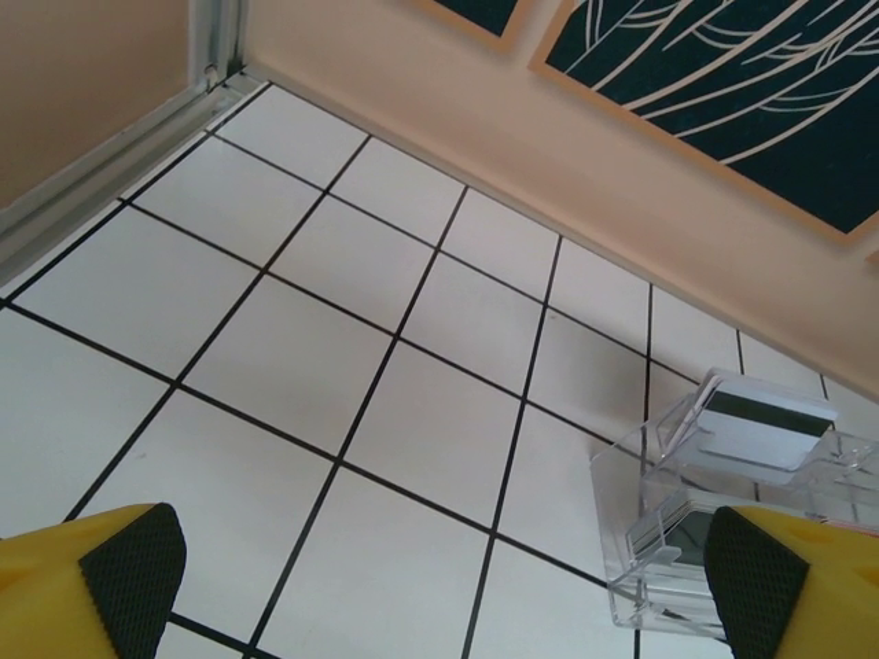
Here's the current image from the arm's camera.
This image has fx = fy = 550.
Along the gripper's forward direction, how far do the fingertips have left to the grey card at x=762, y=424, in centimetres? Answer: Approximately 18.1 centimetres.
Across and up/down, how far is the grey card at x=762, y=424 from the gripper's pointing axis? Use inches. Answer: 7.1 inches to the right / 4.3 inches down.
